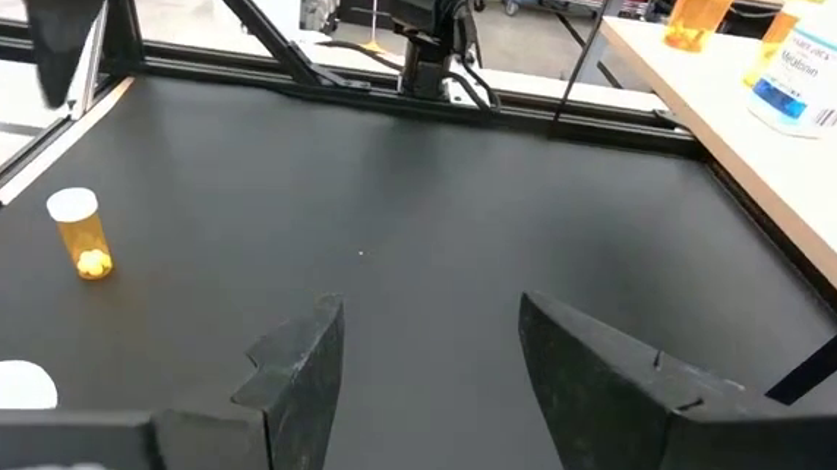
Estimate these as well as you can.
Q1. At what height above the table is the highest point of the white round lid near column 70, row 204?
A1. Approx. 6.1 cm.

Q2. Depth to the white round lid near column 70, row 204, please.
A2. Approx. 29.9 cm.

